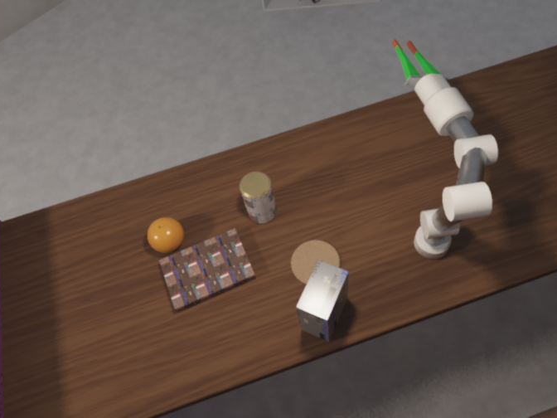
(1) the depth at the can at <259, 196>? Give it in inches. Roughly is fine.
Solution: 39 in
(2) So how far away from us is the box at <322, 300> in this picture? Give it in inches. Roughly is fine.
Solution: 33 in
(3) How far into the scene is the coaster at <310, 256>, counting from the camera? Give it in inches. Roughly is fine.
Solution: 41 in
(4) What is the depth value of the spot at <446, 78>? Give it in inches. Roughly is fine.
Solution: 39 in
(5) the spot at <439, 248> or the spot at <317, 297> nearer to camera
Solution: The spot at <317, 297>
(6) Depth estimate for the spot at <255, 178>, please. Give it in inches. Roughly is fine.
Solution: 40 in
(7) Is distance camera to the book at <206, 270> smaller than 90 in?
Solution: Yes
